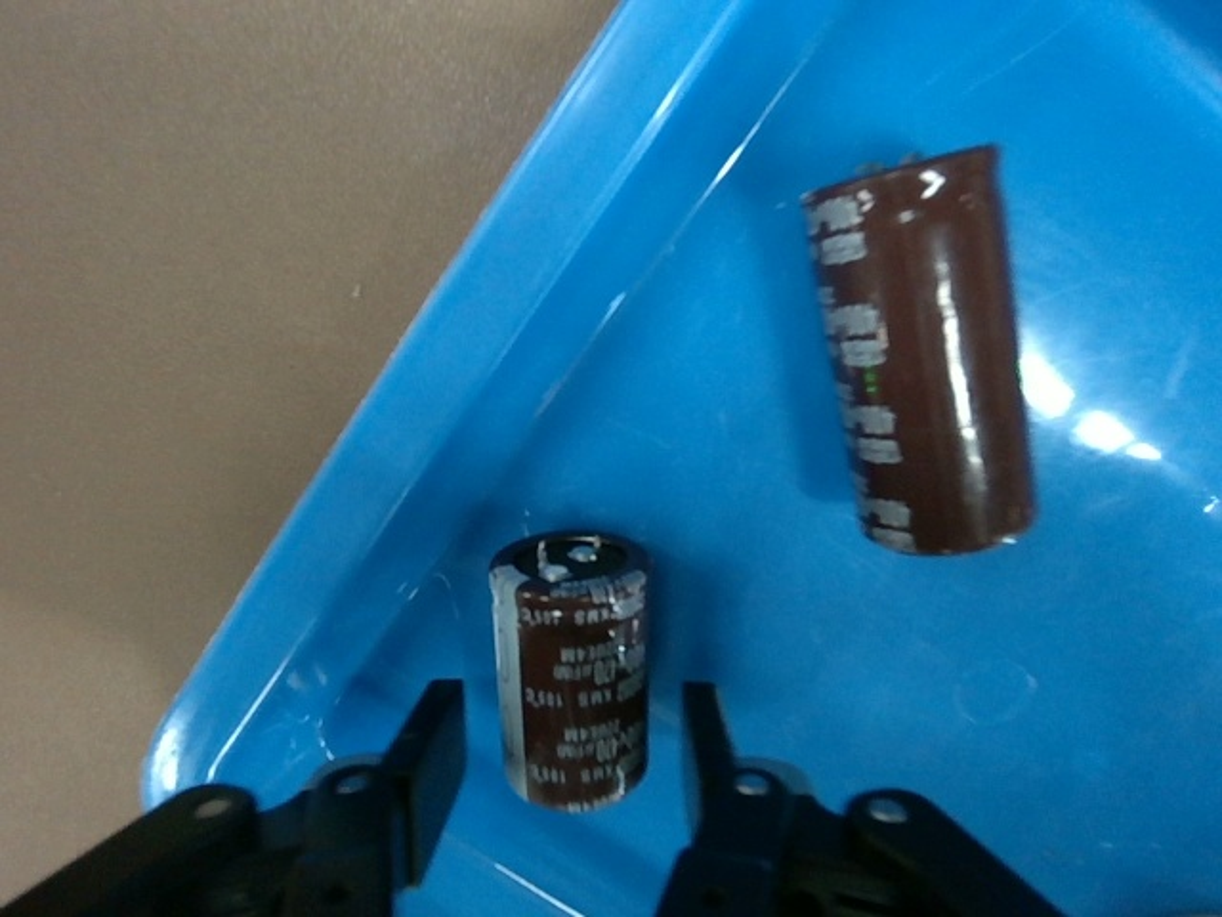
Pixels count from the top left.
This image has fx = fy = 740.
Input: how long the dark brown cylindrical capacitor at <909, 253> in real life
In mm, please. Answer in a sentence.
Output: The true length of the dark brown cylindrical capacitor at <909, 253>, not its pixel size, is 61 millimetres.
